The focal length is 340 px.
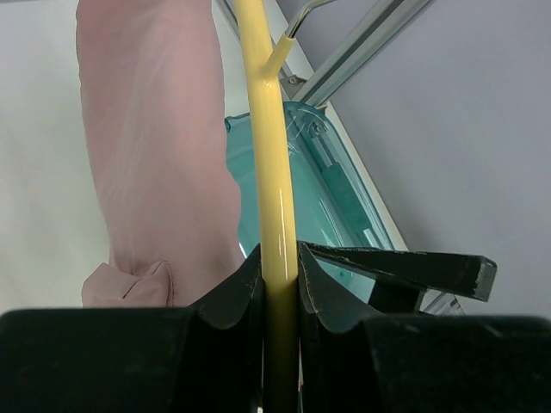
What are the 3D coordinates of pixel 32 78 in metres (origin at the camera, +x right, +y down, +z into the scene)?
(-0.343, -0.178, 0.460)

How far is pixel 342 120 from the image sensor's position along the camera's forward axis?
0.73m

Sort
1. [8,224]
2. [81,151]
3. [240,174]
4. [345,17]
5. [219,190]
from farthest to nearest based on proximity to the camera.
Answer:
1. [345,17]
2. [240,174]
3. [81,151]
4. [8,224]
5. [219,190]

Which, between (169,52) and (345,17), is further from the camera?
(345,17)

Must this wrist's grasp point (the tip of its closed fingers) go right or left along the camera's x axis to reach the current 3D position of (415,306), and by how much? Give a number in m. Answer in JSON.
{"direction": "right", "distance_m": 0.084}

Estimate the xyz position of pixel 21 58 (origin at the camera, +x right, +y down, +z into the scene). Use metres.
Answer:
(-0.359, -0.206, 0.461)

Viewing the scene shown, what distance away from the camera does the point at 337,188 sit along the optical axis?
1.970ft

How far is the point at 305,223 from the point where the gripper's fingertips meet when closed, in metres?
0.45

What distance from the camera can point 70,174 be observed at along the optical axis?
0.45m

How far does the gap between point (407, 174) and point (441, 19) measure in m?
0.27

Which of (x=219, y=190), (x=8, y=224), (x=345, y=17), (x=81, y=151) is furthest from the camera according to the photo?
(x=345, y=17)

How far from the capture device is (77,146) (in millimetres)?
466

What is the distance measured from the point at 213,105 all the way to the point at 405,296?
0.562 ft

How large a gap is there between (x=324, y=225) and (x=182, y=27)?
448 millimetres

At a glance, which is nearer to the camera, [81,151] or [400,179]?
[81,151]

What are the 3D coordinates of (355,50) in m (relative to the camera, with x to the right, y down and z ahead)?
(0.101, -0.208, 0.443)

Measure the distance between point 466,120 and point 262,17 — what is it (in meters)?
0.53

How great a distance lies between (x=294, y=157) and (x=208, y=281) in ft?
1.53

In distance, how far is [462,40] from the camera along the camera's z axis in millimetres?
491

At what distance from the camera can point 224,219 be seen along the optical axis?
0.18 metres

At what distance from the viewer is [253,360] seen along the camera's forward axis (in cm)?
7.6

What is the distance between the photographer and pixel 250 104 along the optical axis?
0.355 feet

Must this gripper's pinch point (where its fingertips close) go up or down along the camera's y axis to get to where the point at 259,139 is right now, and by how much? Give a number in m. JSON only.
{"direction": "up", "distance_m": 0.040}

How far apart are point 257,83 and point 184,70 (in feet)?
0.38

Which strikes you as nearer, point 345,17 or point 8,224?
point 8,224

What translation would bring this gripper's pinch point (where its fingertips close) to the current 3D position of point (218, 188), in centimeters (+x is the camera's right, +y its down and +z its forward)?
(-3.4, -2.9, 3.3)

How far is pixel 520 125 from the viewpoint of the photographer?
0.48m
